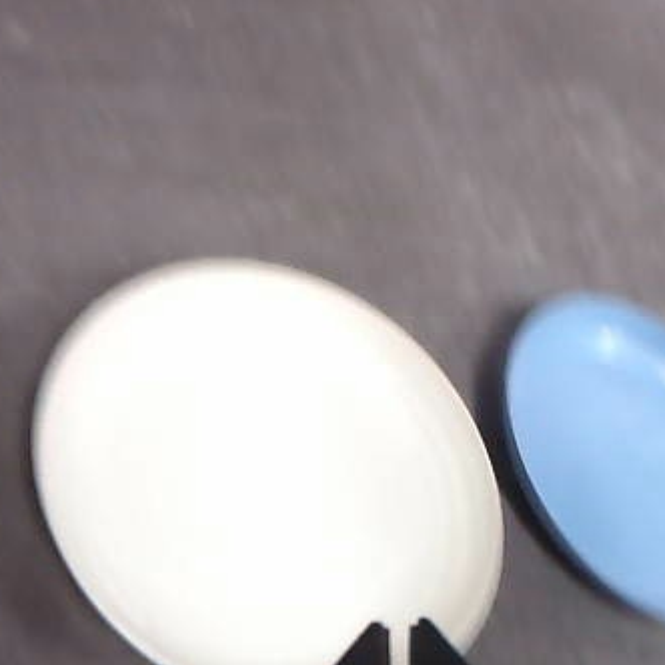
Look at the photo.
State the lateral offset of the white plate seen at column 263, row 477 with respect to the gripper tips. Left by 6.0cm
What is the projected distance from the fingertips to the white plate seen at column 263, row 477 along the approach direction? Around 25.0cm
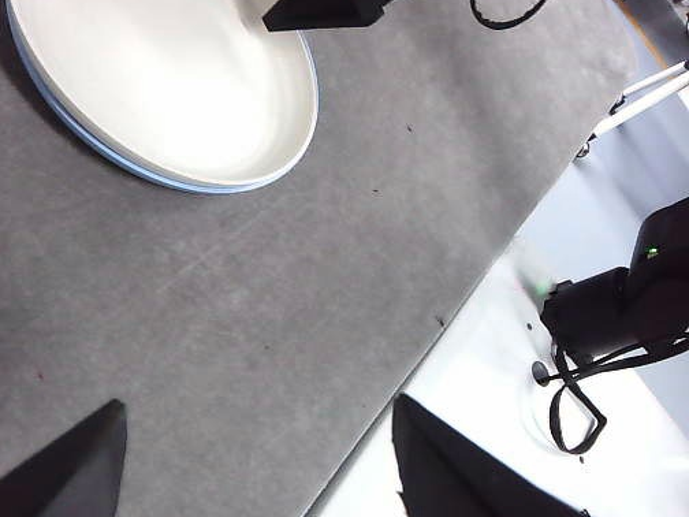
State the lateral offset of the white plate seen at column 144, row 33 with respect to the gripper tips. Left by 7.4cm
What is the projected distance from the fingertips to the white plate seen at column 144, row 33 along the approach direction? Around 30.7cm
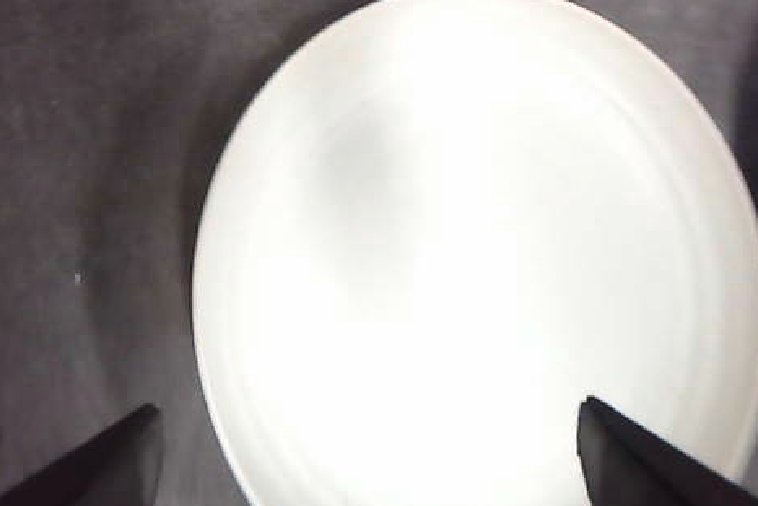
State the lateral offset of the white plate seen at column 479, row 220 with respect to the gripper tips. Right by 3.6cm
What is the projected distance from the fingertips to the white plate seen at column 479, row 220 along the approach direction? Around 13.7cm
